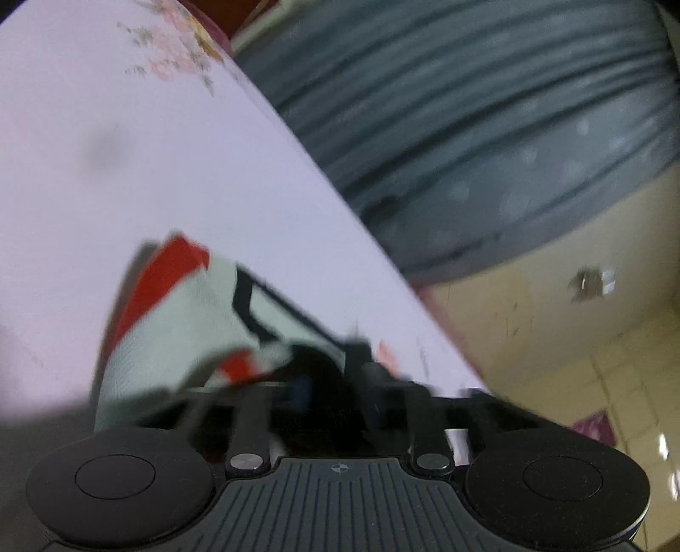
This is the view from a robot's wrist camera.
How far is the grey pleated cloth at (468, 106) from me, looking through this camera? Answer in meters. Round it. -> 1.2 m.
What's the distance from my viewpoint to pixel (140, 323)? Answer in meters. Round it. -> 0.1 m.
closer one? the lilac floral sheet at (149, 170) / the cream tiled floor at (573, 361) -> The lilac floral sheet.
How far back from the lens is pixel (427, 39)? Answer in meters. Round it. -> 1.0 m.
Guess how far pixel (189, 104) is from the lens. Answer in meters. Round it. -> 0.2 m.
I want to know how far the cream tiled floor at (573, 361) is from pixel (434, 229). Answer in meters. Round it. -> 2.2 m.
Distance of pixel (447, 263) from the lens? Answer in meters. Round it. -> 1.7 m.
